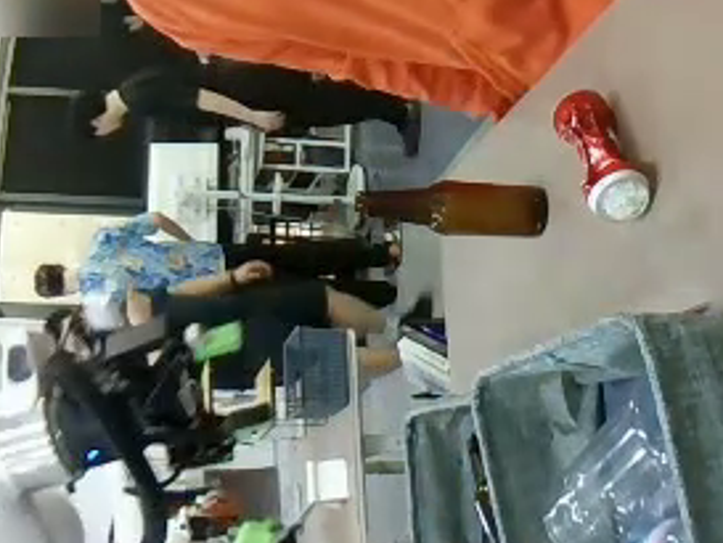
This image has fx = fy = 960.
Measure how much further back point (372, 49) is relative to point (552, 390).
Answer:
Approximately 0.177 meters.
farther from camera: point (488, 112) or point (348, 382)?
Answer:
Point (348, 382).
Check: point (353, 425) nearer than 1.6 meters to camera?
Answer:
No.
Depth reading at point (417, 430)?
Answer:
Approximately 1.096 meters.
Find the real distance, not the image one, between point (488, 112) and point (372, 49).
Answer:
Approximately 0.188 meters.
